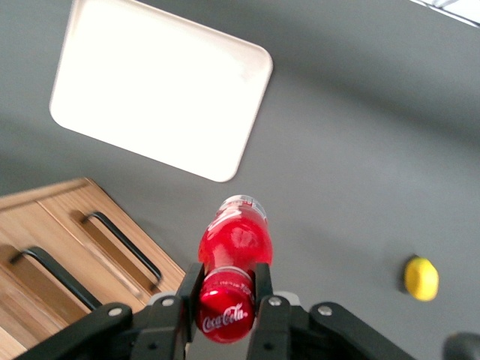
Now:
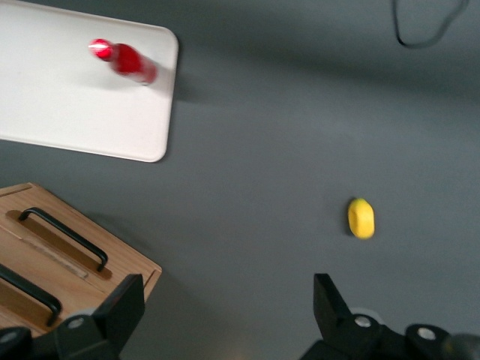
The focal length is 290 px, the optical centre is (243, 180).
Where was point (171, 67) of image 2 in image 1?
[261, 89]
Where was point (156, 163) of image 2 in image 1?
[221, 183]
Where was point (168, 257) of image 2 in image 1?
hidden
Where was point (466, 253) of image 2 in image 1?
out of view
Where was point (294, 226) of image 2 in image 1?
[348, 272]
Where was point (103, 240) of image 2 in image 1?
[152, 252]
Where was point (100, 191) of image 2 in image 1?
[157, 200]
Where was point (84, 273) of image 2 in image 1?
[137, 291]
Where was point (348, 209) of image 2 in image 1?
[407, 266]
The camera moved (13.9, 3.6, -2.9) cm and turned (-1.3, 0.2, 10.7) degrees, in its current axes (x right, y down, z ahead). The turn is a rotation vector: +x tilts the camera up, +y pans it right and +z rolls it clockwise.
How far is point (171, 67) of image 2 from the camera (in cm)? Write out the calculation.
Same point in image 1: (261, 89)
Lens distortion: small
Without the rotation = (261, 89) rotated by (1.3, -0.2, -10.7) degrees = (242, 80)
Parallax in x = 242 - 171 = 71 px
Pixels from centre = 242 - 243 = -1 px
Depth = (focal length * move right - pixels from centre * move ahead) / parallax = (290 * 13.9 - (-1) * (-2.9)) / 71 = (4031 - 2.9) / 71 = 4028.1 / 71 = 56.7 cm
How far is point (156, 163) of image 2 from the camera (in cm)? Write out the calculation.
Same point in image 1: (221, 183)
Lens distortion: small
Without the rotation = (221, 183) rotated by (1.3, -0.2, -10.7) degrees = (220, 181)
Parallax in x = 220 - 156 = 64 px
Pixels from centre = 220 - 243 = -23 px
Depth = (focal length * move right - pixels from centre * move ahead) / parallax = (290 * 13.9 - (-23) * (-2.9)) / 64 = (4031 - 66.7) / 64 = 3964.3 / 64 = 61.9 cm
